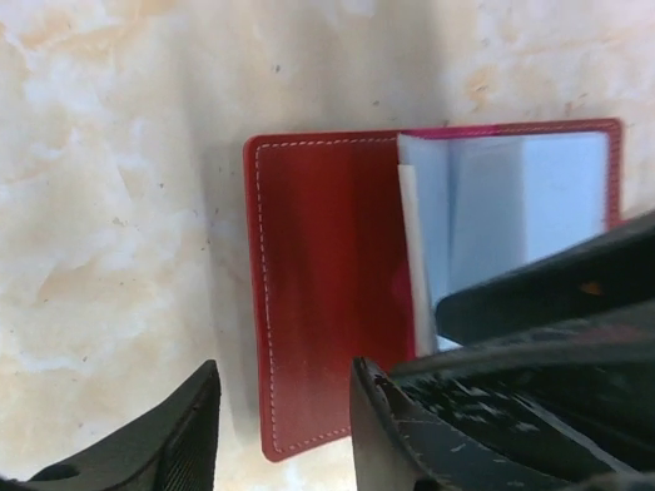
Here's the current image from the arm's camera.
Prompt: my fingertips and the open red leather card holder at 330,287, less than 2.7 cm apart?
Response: no

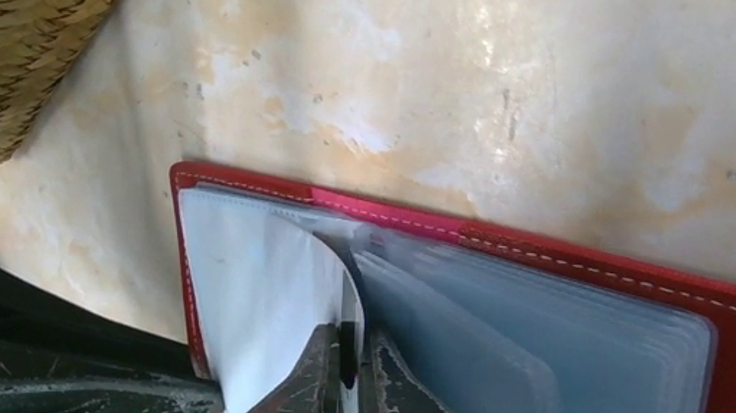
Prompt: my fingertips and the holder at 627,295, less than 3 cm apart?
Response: no

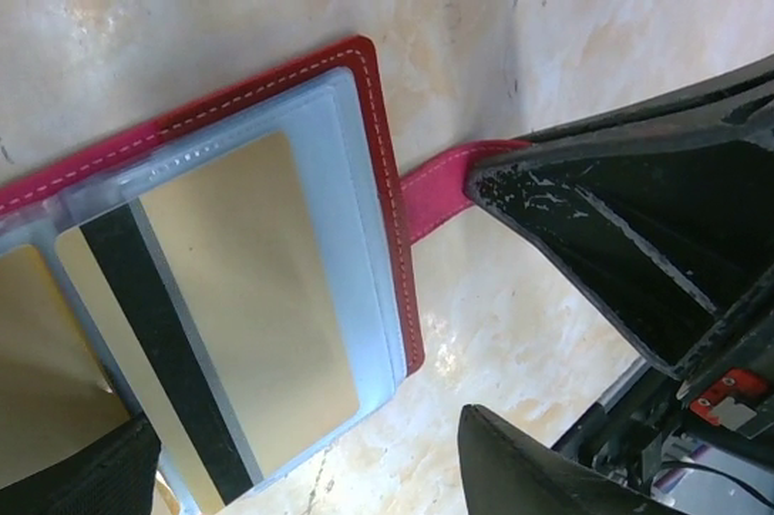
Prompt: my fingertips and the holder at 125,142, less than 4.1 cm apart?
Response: no

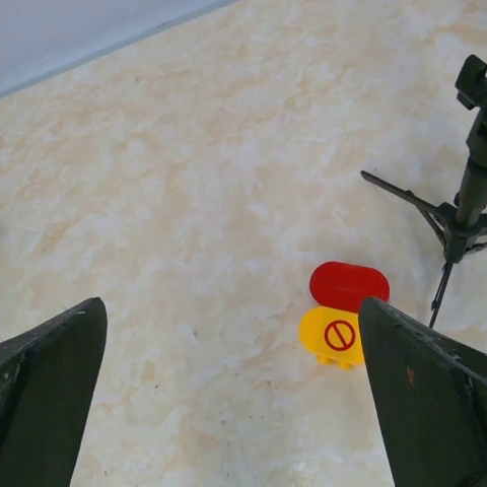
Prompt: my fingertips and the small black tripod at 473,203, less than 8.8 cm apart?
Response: no

